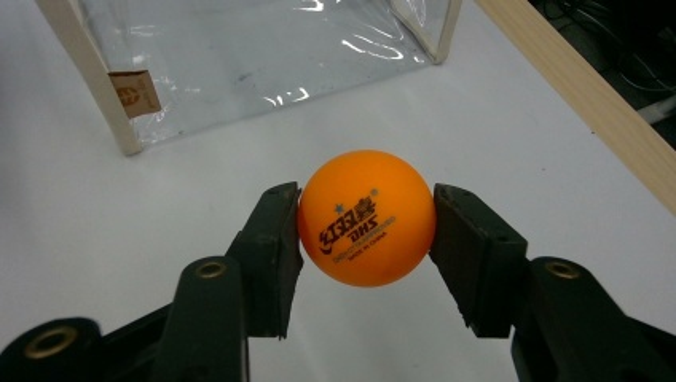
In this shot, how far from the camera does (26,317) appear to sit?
167 millimetres

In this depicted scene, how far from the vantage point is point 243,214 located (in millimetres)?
207

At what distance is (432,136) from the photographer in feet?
0.839

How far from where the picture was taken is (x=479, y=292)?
73 mm

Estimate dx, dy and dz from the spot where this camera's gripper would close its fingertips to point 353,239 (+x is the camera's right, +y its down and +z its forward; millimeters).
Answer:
(-5, 5, -32)

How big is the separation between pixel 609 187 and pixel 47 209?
0.376 meters

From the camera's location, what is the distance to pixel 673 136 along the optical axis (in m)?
1.256

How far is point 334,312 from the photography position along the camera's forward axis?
0.192m

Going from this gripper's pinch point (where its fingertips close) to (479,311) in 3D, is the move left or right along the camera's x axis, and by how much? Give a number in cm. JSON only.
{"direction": "right", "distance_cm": 2.2}

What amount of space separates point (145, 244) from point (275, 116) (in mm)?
114

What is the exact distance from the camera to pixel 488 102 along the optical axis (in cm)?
28.0

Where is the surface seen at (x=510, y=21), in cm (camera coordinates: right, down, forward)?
(18.3, -17.9, 36.3)

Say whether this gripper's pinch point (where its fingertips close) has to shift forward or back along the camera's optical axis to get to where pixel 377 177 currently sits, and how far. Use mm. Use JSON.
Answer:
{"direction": "back", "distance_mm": 29}

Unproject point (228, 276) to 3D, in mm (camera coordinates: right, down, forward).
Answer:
(-20, 16, 65)

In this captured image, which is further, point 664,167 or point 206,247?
point 664,167

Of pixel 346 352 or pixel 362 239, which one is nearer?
pixel 362 239

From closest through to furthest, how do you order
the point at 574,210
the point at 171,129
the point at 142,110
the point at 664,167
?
1. the point at 142,110
2. the point at 171,129
3. the point at 574,210
4. the point at 664,167

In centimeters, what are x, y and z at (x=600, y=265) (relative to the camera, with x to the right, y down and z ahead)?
(17.8, 5.1, 23.3)

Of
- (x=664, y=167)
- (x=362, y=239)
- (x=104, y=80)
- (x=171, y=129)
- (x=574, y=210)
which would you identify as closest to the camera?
(x=362, y=239)

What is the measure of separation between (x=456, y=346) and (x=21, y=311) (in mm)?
225

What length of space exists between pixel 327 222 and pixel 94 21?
0.896 feet

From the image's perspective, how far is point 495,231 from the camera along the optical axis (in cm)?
7.2

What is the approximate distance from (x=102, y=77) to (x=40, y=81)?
0.331 feet

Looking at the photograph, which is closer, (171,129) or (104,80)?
(104,80)

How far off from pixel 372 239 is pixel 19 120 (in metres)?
0.245

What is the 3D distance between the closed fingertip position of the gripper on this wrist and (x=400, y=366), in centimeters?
11.8

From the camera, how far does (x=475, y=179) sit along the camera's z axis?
246 millimetres
